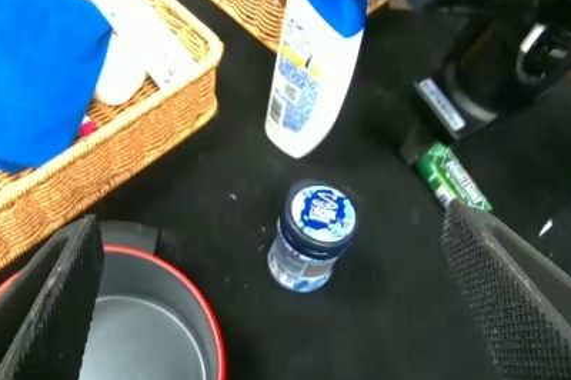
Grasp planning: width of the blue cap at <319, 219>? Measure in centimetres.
Best guess: 4.5 centimetres.
